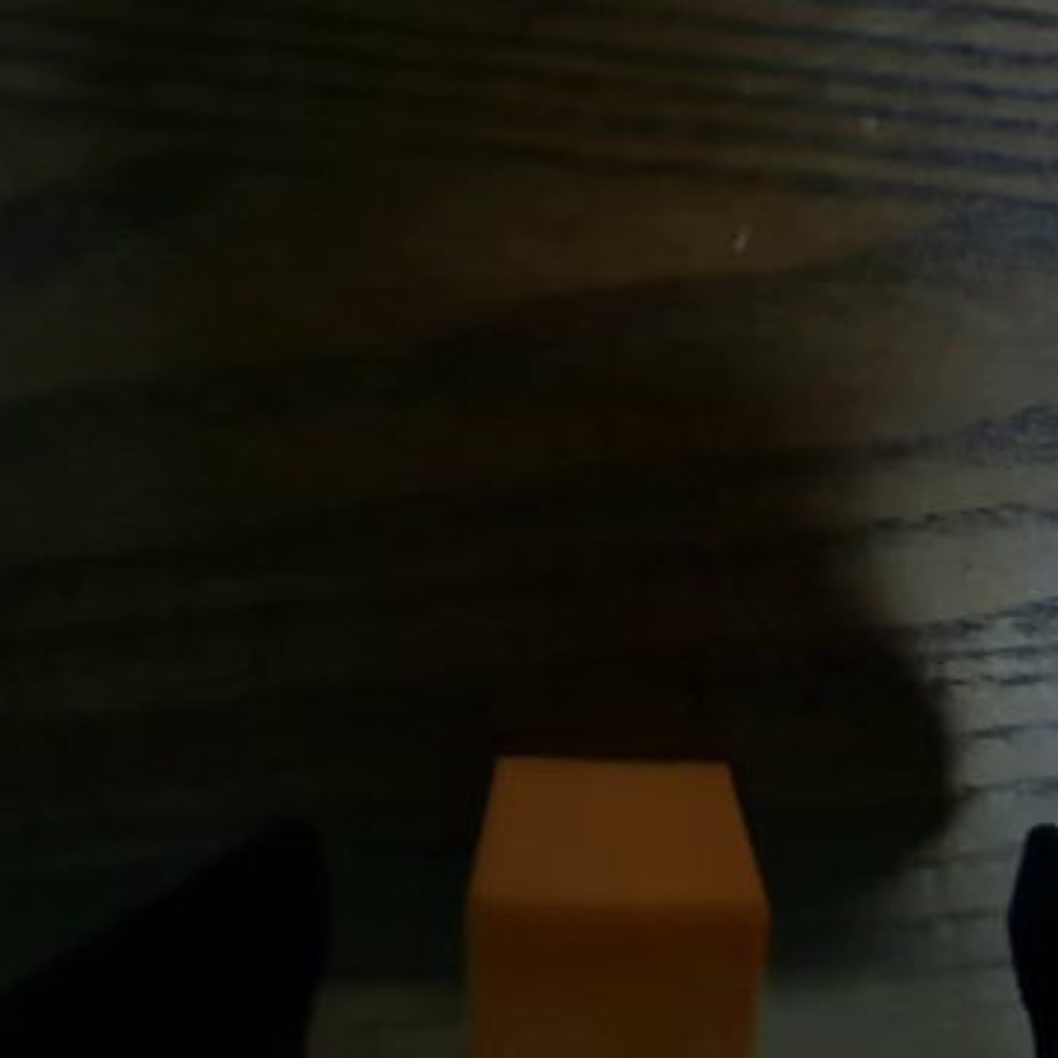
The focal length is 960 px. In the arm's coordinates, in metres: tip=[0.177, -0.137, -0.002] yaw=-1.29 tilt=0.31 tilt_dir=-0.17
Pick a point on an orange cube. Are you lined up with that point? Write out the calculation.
Orange cube: pixel (615, 900)
Going straight down, the gripper lands at: (660, 884)
Gap right in the image ≈ -0.005 m
Gap up in the image ≈ 0.010 m
Image right, in the arm's axes = (cos(yaw), sin(yaw)) = (cos(-1.29), sin(-1.29)) = (0.277, -0.961)
Image up, in the arm's axes = (-sin(yaw), cos(yaw)) = (0.961, 0.277)
Move = gap right × image right + gap up × image up = -0.005 × (0.277, -0.961) + 0.010 × (0.961, 0.277) = (0.008, 0.008) m
Target = tip + move = (0.177, -0.137) + (0.008, 0.008) = (0.185, -0.129) m
Distance to move = √(0.008² + 0.008²) = 0.011 m
Lined up (within 0.02 m)? 0.011 < 0.02, so yes
